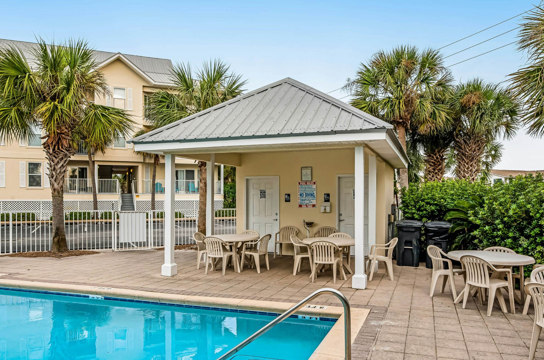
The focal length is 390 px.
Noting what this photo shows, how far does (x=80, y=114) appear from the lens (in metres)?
11.1

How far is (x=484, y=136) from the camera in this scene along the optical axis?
685 inches

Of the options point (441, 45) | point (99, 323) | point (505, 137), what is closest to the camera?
point (99, 323)

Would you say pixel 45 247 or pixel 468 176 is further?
pixel 468 176

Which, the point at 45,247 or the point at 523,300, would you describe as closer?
the point at 523,300

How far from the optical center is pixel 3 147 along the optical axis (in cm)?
2376

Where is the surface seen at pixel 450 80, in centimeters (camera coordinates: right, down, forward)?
(719, -399, 1589)

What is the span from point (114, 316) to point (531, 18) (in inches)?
341

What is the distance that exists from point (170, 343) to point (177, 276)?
3.11m

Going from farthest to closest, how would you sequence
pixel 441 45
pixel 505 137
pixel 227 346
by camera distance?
pixel 505 137
pixel 441 45
pixel 227 346

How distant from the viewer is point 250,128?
754 centimetres

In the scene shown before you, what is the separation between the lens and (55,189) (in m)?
11.3

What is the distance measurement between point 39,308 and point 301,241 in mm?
5072

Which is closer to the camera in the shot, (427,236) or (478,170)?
(427,236)

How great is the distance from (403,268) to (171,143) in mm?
6023

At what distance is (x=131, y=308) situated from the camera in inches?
264

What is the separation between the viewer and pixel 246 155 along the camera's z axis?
1154 centimetres

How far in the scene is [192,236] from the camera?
1546 cm

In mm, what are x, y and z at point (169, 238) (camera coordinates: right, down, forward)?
(-2195, 1261, 8441)

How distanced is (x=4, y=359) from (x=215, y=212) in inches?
319

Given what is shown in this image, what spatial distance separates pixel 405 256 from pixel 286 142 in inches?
181

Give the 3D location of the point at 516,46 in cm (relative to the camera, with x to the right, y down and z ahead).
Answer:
(459, -250, 739)

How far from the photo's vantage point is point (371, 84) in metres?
15.2
